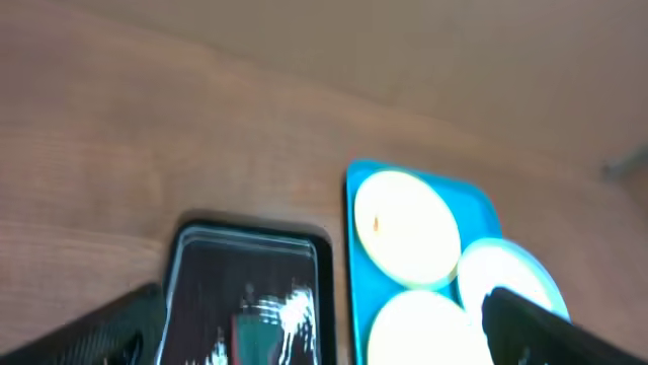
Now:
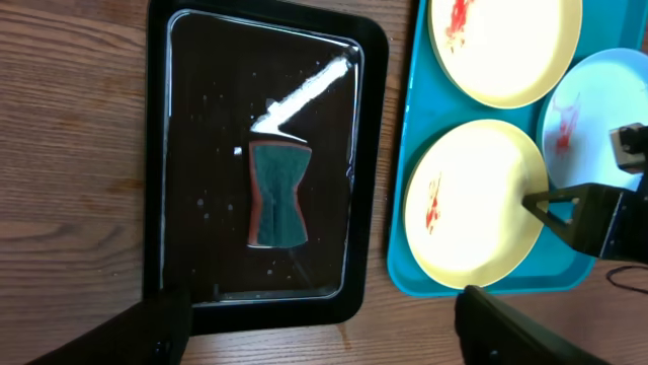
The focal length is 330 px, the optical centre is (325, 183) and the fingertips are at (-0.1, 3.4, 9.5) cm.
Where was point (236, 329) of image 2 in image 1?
out of view
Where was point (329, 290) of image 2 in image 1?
out of view
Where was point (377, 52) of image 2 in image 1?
[324, 247]
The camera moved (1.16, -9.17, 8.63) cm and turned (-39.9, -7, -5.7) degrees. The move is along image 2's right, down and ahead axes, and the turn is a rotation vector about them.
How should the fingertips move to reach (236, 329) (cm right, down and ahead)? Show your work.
Match in image 1: out of view, so can't triangulate
Depth ≈ 30.1 cm
Right of the camera = (x − centre x) × depth / focal length = (236 − 325) × 30.1 / 330 = -8.1 cm
Down from the camera = (y − centre y) × depth / focal length = (329 − 183) × 30.1 / 330 = 13.3 cm
From the fingertips = (right, down, depth) − fingertips = (-8.1, 13.3, 30.1) − (-0.1, 3.4, 9.5) = (-8.0, 9.9, 20.6) cm
Between the fingers? no
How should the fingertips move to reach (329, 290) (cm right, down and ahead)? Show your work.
Match in image 1: out of view, so can't triangulate
Depth ≈ 33.7 cm
Right of the camera = (x − centre x) × depth / focal length = (329 − 325) × 33.7 / 330 = 0.4 cm
Down from the camera = (y − centre y) × depth / focal length = (290 − 183) × 33.7 / 330 = 10.9 cm
From the fingertips = (right, down, depth) − fingertips = (0.4, 10.9, 33.7) − (-0.1, 3.4, 9.5) = (0.5, 7.5, 24.2) cm
Between the fingers? no
